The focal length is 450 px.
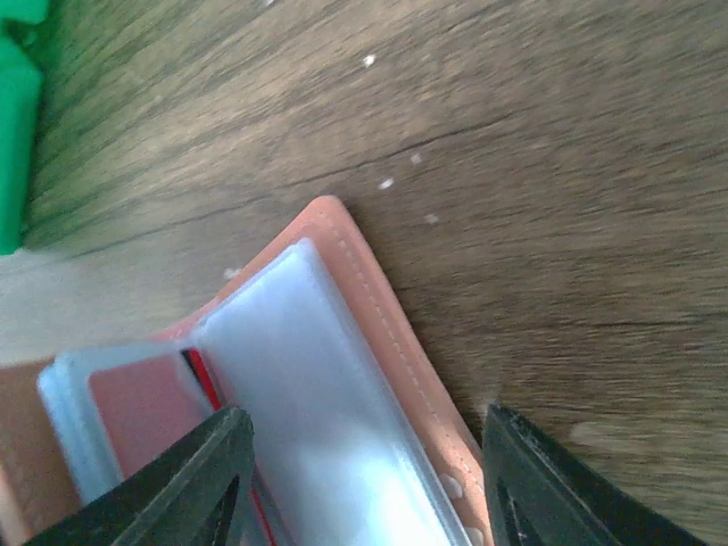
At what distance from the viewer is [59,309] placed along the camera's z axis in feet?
0.71

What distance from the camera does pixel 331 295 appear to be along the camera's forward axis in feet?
0.36

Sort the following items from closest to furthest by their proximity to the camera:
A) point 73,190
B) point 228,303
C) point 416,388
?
point 416,388, point 228,303, point 73,190

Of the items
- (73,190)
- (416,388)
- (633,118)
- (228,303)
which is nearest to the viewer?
(633,118)

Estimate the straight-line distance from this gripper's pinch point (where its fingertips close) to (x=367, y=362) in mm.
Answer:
17

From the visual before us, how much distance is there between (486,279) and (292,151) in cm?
6.0

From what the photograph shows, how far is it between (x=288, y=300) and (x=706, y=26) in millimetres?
98

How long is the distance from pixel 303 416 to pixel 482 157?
79 mm

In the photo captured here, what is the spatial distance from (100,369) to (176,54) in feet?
0.31

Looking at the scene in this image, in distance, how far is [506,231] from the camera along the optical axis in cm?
8.8

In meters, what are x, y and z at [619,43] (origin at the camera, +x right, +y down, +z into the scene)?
(0.043, -0.038, 0.072)

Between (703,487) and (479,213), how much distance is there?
6.3cm

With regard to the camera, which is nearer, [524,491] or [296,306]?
[524,491]

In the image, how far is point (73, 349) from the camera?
21.6 cm

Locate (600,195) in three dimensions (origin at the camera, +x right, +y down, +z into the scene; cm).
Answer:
(4.2, -1.4, 7.8)

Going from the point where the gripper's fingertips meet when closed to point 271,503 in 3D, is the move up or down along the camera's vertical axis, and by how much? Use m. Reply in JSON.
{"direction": "down", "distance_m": 0.032}

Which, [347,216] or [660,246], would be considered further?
[347,216]

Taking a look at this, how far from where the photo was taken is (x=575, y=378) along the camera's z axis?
8.6 centimetres

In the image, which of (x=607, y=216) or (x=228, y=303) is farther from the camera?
(x=228, y=303)

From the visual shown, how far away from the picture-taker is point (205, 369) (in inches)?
5.30

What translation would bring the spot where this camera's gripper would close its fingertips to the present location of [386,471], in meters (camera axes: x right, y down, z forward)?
(0.004, 0.013, 0.011)

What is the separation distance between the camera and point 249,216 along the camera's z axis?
129mm

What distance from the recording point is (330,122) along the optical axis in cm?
10.7

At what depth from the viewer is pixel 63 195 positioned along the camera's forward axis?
0.633 ft

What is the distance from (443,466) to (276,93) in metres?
0.10

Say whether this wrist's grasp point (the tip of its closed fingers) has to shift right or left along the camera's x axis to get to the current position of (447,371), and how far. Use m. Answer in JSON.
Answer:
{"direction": "right", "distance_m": 0.018}

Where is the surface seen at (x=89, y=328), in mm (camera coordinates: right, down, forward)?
(-125, 25, 202)
